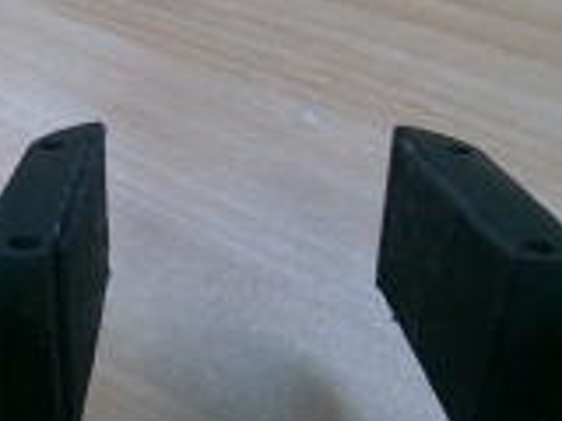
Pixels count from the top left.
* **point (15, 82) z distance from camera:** 6 in
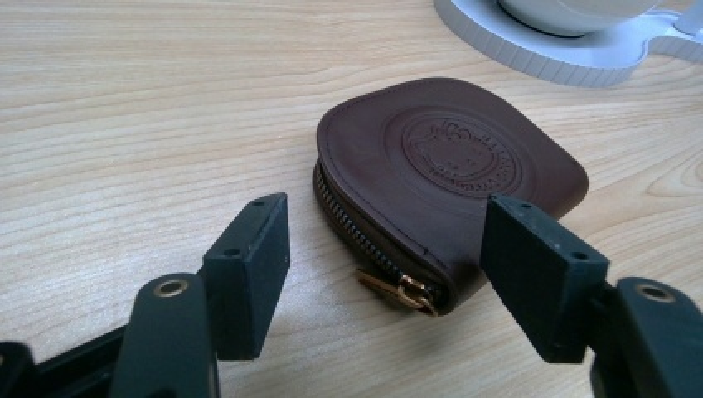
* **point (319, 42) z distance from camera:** 9 in
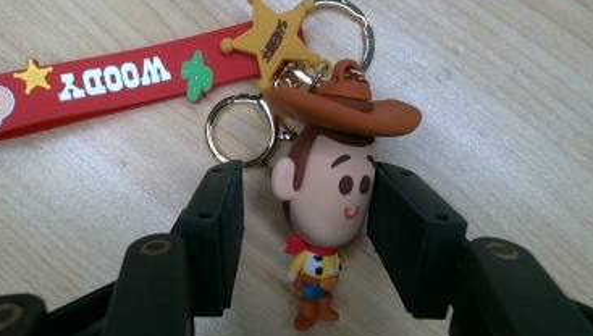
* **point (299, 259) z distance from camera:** 4 in
